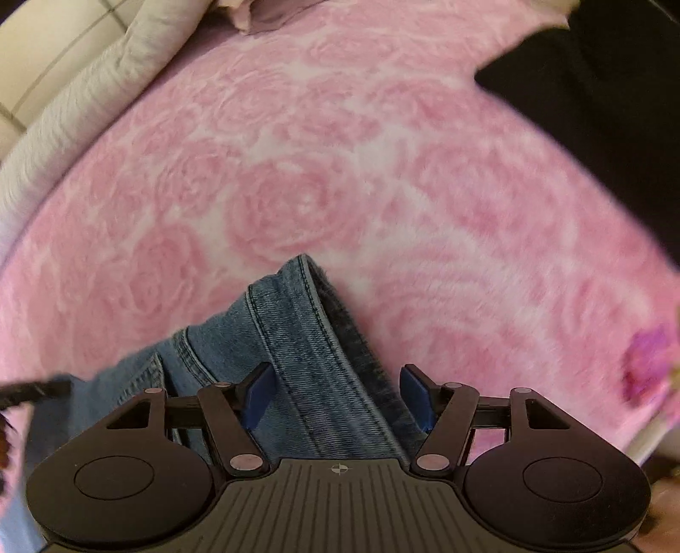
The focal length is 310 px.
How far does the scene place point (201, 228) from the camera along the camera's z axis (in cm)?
26.5

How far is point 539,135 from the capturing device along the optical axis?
0.199m

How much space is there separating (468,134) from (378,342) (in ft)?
0.604

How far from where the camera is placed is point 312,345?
0.133 meters

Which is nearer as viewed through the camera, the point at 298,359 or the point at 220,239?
the point at 298,359

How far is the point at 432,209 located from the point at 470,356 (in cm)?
10.2

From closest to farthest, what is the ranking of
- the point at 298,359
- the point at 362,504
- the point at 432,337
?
the point at 362,504
the point at 298,359
the point at 432,337

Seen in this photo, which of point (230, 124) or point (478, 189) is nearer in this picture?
point (478, 189)

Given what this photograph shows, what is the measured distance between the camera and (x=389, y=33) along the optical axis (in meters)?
0.310

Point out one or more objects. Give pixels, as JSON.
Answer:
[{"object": "white cushion", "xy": [85, 85]}]

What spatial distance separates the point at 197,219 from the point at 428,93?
25.1 centimetres

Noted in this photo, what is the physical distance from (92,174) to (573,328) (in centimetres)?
66.1

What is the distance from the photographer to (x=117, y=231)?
0.314 metres

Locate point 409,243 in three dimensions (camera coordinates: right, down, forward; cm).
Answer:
(4.7, -3.5, 20.1)

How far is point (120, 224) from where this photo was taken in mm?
316

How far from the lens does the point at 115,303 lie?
0.271 metres

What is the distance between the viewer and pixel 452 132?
225 millimetres

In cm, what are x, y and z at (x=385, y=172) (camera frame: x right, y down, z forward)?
(3.7, -9.5, 22.8)
